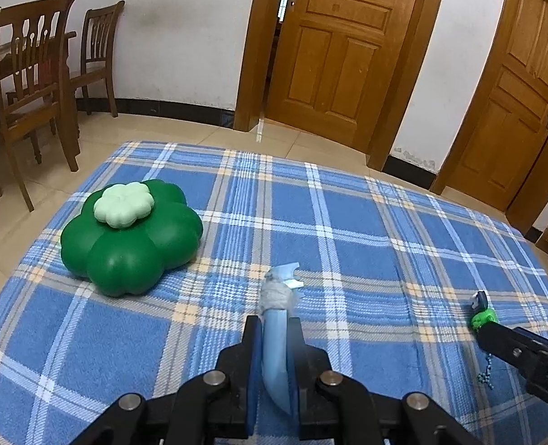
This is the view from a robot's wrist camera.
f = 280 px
What distance separates the green flower box located at (x=130, y=236) from the camera in inches? No need to be exact. Return JSON.
=> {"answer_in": 6}
What distance separates the blue wrapper located at (x=275, y=352) from the camera in inches? No need to be exact. Return JSON.
=> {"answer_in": 4}
What's the range from the camera to the spot at pixel (x=278, y=58) in inches? No need to be exact. Return JSON.
=> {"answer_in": 67}
Compute the depth of the spot at pixel (x=141, y=222) in camera coordinates. Answer in inches. No need to be exact. Return JSON.
=> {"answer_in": 6}
Which of these two is further from the camera: the spot at pixel (x=353, y=42), the spot at pixel (x=475, y=411)? Return JSON.
=> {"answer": "spot at pixel (x=353, y=42)"}
Estimate the camera's range to the spot at pixel (x=282, y=377). Answer in inches. No need to be exact. Return JSON.
=> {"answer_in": 4}
What depth does the camera see the spot at pixel (x=269, y=260) at in inches? No need to be exact. Return JSON.
=> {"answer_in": 7}
How far from the camera would you say the spot at pixel (x=59, y=305) is in inches? No need to be exact. Return JSON.
=> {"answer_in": 5}
